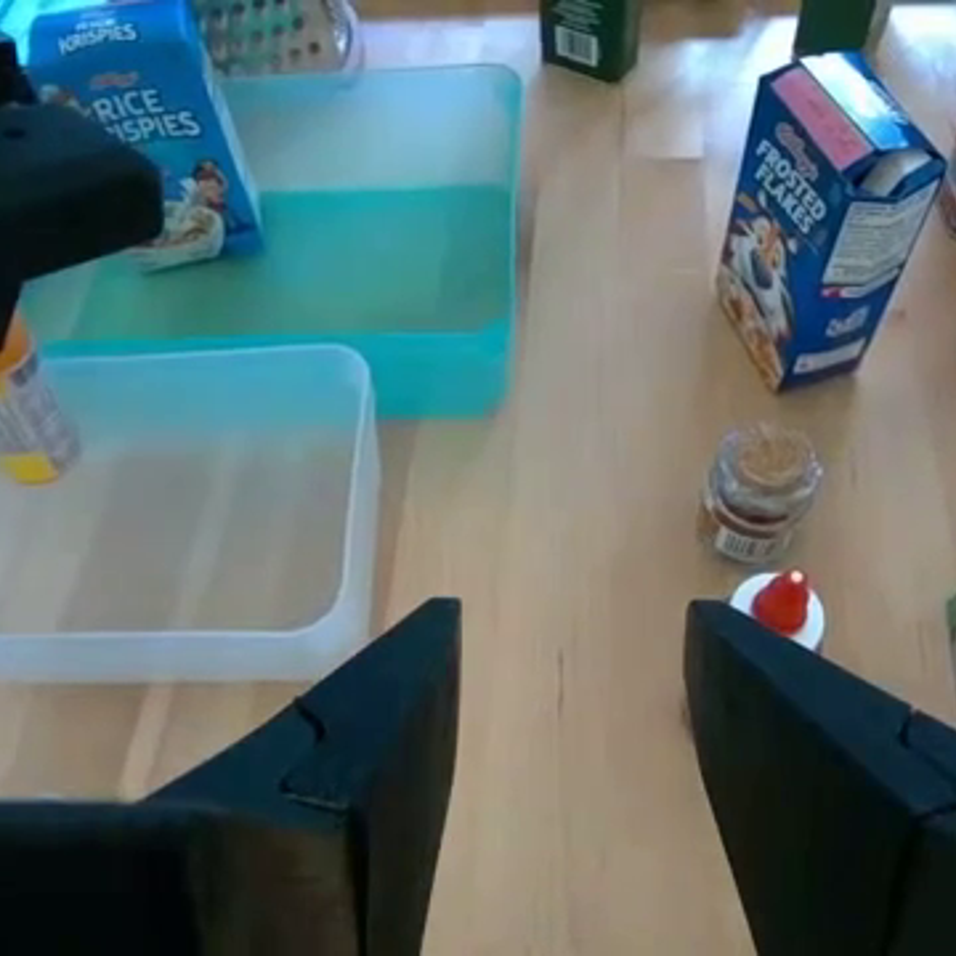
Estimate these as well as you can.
<question>How wide should I open the fingers to get around the spice jar?</question>
<answer>Approx. 3.7 centimetres</answer>
<question>Depth estimate for the spice jar, please.</question>
<answer>Approx. 31.8 centimetres</answer>
<question>Where along the depth axis is the small bottle, counting from the camera?</question>
<answer>Approx. 31.9 centimetres</answer>
